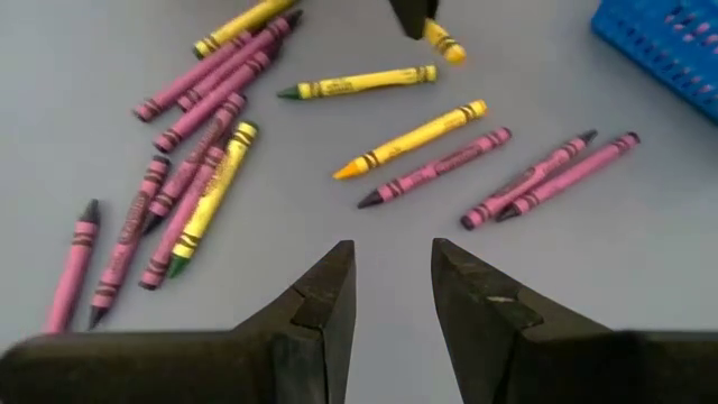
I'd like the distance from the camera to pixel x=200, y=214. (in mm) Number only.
186
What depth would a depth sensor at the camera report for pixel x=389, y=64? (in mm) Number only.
215
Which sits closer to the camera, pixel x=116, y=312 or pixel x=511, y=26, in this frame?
pixel x=116, y=312
